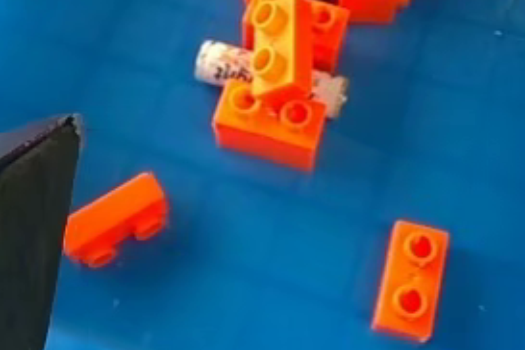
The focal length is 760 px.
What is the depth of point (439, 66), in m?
0.24
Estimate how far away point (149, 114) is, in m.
0.23
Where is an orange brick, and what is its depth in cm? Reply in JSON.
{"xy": [412, 283], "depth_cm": 19.9}
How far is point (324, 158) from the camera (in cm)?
22.7
